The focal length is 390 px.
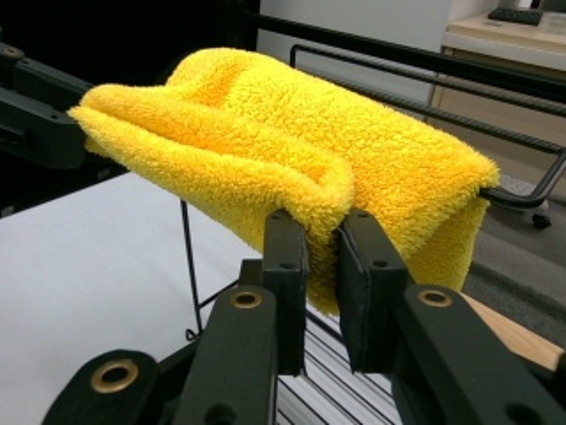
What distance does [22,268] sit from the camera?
0.44 metres

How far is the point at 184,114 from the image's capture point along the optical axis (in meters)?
0.13

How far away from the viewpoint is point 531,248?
1.44 metres

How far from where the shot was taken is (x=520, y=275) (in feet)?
4.36

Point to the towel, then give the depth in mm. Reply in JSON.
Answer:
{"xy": [306, 151], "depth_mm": 114}

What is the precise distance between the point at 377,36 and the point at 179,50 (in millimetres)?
767

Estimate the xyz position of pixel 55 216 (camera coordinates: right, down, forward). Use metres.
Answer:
(-0.313, 0.006, 0.525)

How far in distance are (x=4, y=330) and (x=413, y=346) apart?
440 mm

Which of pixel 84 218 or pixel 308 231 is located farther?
pixel 84 218

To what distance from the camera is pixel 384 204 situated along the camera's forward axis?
109 mm

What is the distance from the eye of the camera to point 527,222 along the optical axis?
1583mm

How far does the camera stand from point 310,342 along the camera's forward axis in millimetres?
385

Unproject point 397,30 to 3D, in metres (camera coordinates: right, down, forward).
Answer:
(0.384, -0.611, 1.289)

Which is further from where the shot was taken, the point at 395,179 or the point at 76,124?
the point at 76,124

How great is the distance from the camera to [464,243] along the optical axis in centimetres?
11.3

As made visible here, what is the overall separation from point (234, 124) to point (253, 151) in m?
0.02

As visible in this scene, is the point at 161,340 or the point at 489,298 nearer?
the point at 161,340

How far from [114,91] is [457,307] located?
0.471 feet
